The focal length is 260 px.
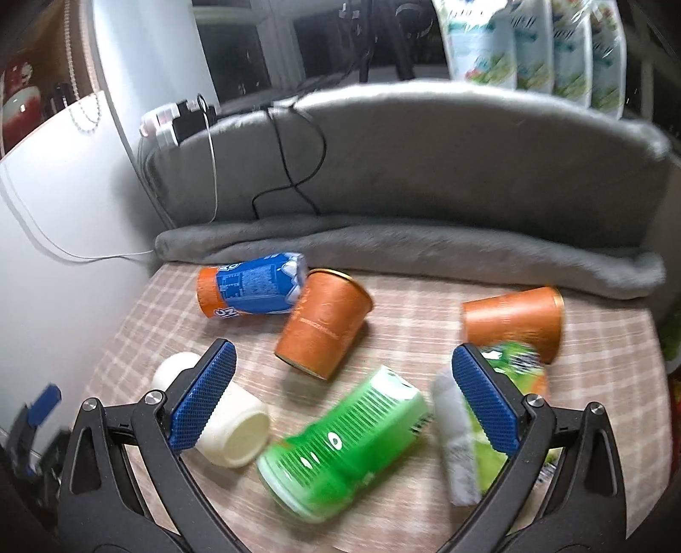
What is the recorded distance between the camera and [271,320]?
0.296 metres

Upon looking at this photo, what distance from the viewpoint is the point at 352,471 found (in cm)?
12.5

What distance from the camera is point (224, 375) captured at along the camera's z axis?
0.097 m

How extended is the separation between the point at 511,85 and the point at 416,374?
379 millimetres

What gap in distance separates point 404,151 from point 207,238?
1.039 feet

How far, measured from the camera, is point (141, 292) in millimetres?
387

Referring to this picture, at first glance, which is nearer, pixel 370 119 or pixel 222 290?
pixel 370 119

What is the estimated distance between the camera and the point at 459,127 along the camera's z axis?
0.214m

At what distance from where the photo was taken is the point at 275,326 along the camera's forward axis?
0.289 m

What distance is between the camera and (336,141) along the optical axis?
26.5 cm

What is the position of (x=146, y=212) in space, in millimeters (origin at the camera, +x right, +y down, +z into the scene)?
(-422, -122, 442)

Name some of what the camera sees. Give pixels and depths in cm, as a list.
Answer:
- blue-and-orange can (251, 292): 26.2 cm
- green bottle (344, 443): 13.6 cm
- white cup (232, 430): 14.7 cm
- orange paper cup (323, 323): 21.1 cm
- green-labelled pouch (463, 430): 11.7 cm

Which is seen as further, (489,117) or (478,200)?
(478,200)

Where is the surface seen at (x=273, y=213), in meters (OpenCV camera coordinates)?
(-0.099, -0.081, 0.366)

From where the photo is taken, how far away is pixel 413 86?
0.219m

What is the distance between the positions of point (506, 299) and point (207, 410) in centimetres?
22.0

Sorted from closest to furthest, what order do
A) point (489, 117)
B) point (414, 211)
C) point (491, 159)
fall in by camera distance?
1. point (489, 117)
2. point (491, 159)
3. point (414, 211)

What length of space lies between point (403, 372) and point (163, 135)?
1.499 ft
